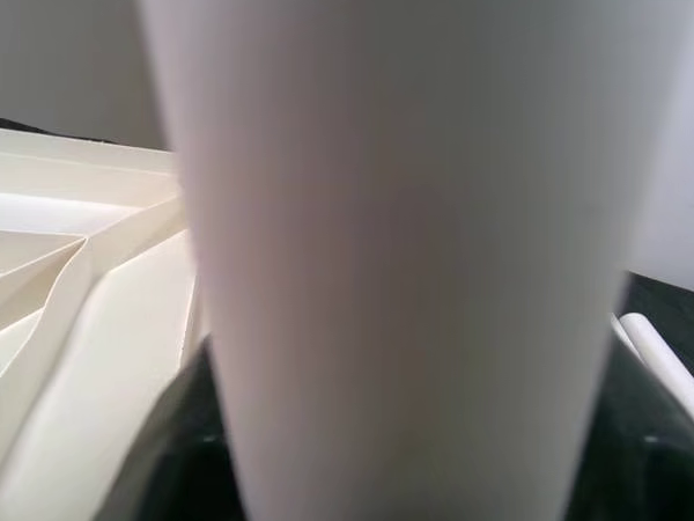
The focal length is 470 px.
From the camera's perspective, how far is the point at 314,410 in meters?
0.06

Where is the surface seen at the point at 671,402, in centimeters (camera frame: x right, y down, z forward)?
(4.7, 2.0, 6.7)

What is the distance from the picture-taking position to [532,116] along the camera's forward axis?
48 millimetres

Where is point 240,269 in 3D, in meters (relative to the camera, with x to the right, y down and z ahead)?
(-0.015, 0.001, 0.064)

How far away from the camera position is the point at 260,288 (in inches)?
2.39

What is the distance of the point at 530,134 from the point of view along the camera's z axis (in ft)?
0.16

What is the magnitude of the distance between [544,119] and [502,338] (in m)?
0.03

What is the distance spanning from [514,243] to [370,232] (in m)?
0.02

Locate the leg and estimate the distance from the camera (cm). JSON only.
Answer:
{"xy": [398, 270], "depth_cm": 5.3}

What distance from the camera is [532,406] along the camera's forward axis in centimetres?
6.1

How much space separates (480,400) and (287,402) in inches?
0.98

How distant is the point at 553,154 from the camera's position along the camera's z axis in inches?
1.94

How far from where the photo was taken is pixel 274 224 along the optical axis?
5.6cm

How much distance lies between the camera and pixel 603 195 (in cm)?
5.3

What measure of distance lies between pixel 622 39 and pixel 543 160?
1.4 centimetres
